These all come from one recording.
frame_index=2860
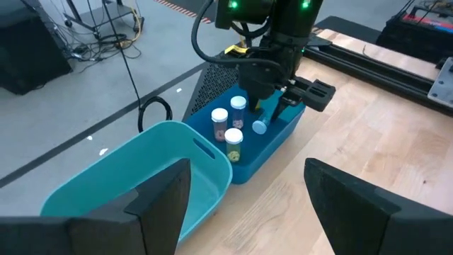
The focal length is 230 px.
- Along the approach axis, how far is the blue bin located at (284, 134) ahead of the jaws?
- 255 mm
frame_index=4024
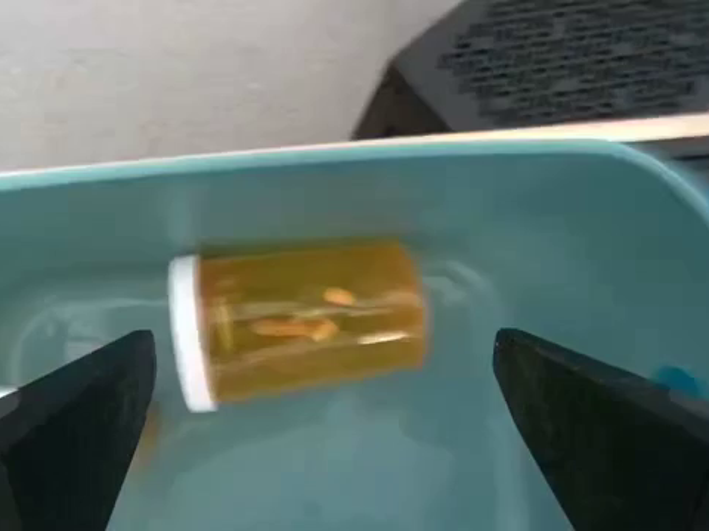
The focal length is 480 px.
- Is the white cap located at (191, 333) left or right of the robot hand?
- left
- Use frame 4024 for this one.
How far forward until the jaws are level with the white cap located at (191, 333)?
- 9 mm
